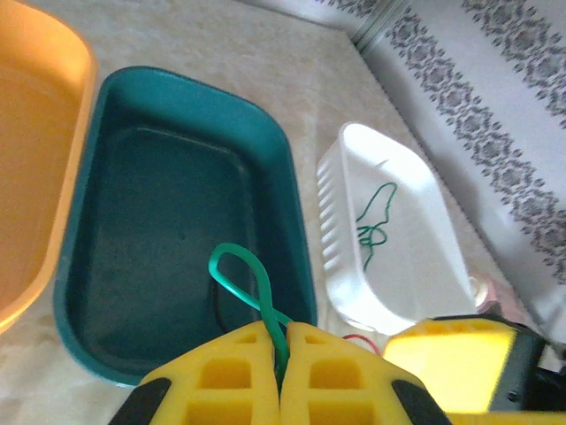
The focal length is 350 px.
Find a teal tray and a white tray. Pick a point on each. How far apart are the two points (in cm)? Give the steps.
Teal tray: at (289, 168), depth ≈ 31.3 cm
White tray: at (346, 256), depth ≈ 31.6 cm
Offset across the image ≈ 9.4 cm
Depth offset = 31.6 - 31.3 = 0.3 cm
Total distance = √(offset across the image² + depth offset²) = √(9.4² + 0.3²) = 9.4 cm
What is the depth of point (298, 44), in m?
0.588
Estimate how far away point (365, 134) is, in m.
0.432
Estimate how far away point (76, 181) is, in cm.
20.6
